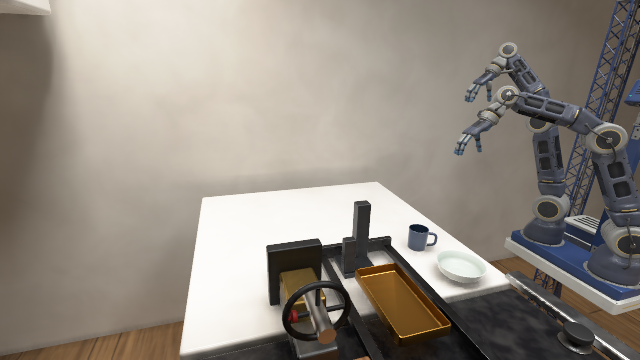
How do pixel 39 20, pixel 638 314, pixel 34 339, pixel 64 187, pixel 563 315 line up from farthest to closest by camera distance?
pixel 638 314 > pixel 34 339 > pixel 64 187 > pixel 39 20 > pixel 563 315

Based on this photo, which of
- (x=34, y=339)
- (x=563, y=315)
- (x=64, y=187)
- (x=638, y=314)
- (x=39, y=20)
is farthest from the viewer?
(x=638, y=314)

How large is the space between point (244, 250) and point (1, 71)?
138.7 cm

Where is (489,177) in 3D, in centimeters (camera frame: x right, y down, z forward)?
(134.9, -2.0, 244.7)

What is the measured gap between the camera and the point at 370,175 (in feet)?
6.96

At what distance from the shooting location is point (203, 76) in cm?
162.6

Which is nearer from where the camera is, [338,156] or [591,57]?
[338,156]

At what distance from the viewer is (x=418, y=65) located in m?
1.96

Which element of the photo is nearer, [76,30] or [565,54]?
[76,30]

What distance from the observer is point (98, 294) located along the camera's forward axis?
184.6 cm

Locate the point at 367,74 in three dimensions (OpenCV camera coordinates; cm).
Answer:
(29.1, -64.5, 188.1)

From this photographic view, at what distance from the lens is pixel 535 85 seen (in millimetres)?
1238

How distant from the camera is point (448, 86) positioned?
2071 millimetres

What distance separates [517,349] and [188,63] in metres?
1.77

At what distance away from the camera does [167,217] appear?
1.81 metres

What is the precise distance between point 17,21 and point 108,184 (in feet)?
2.65

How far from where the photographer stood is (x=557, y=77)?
231.4 centimetres

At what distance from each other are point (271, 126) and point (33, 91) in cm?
112.6

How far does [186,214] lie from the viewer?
1.84m

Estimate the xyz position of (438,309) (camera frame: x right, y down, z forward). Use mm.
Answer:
(317, 346, 823)

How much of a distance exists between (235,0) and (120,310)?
194.2cm

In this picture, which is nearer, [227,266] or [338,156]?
[227,266]

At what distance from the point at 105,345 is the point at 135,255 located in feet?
1.97
